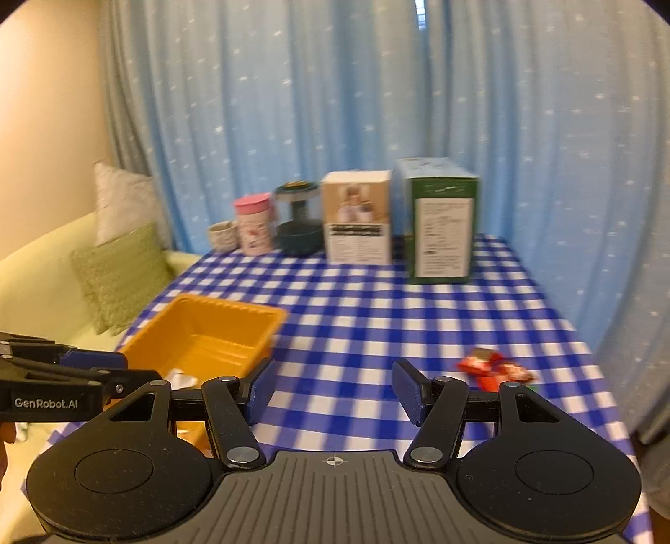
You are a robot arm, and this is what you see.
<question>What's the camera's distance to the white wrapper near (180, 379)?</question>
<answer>Maybe 38.4 centimeters.</answer>
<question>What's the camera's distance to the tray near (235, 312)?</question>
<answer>Maybe 45.9 centimeters.</answer>
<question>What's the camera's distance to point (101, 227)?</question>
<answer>Maybe 104.3 centimeters.</answer>
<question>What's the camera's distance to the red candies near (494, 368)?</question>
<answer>Maybe 35.1 centimeters.</answer>
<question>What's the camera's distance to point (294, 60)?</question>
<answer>Maybe 74.9 centimeters.</answer>
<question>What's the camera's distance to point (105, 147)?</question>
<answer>Maybe 121.1 centimeters.</answer>
